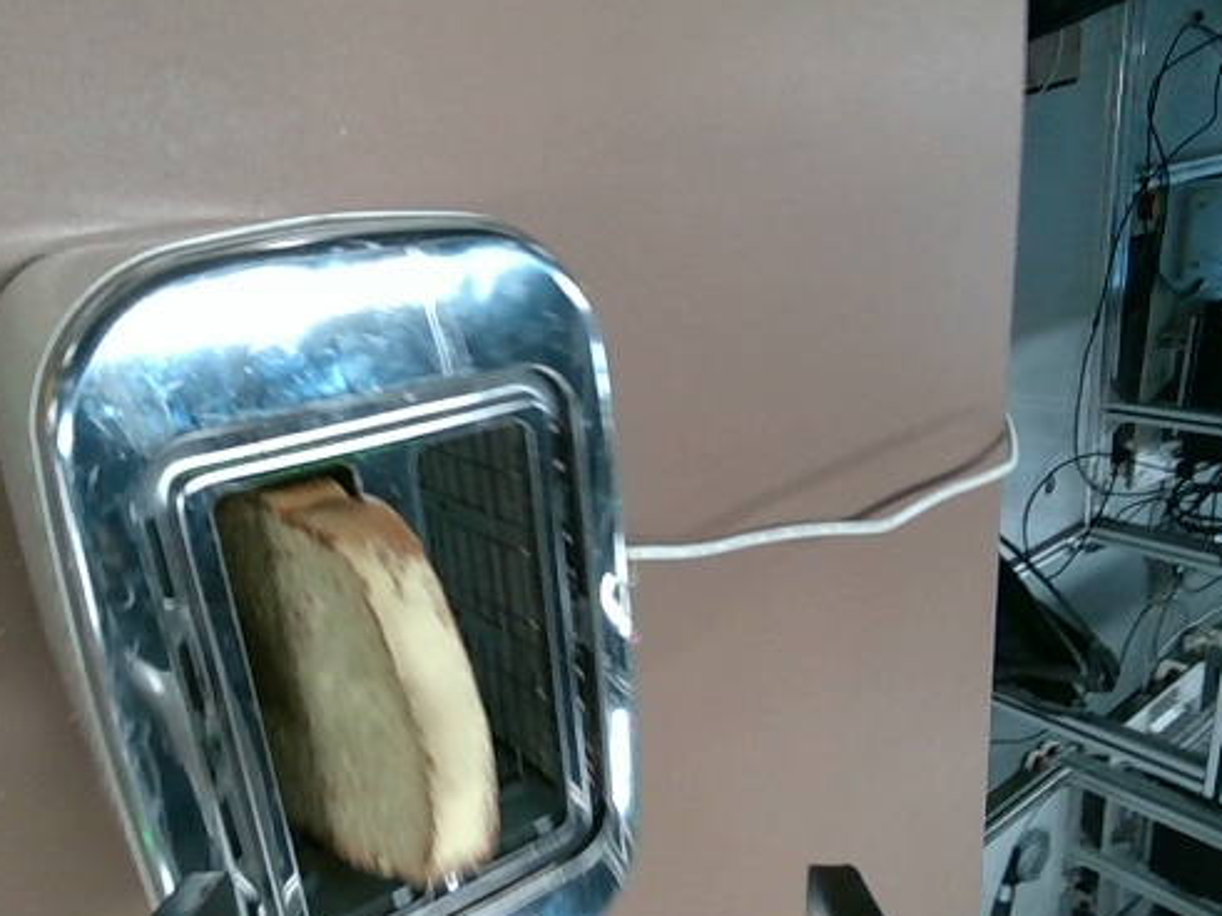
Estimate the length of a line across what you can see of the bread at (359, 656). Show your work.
Physical size ≈ 10.5 cm
Endpoints: (317, 479), (415, 886)
Apparent size = √((415 - 317)² + (886 - 479)²) = 419 px
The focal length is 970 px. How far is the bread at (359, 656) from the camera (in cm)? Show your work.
Distance from the camera = focal length × physical size / apparent size = 970 × 10.5 / 419 = 24.3 cm
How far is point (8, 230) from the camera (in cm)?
33.6
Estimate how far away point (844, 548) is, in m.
0.652
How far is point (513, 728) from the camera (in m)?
0.333
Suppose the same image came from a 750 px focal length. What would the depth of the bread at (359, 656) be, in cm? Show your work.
Distance from the camera = focal length × physical size / apparent size = 750 × 10.5 / 419 = 18.8 cm
